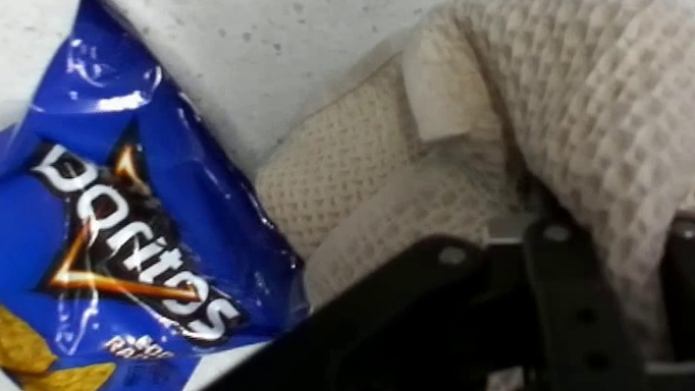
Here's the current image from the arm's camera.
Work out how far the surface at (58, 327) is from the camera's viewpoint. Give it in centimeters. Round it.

about 27 cm

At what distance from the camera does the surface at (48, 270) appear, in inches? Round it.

about 10 in

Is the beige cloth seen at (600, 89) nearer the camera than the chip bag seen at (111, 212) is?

yes

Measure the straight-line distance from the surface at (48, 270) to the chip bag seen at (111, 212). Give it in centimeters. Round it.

about 3 cm

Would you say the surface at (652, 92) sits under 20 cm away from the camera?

yes

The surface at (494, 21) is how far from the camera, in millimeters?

about 149 mm

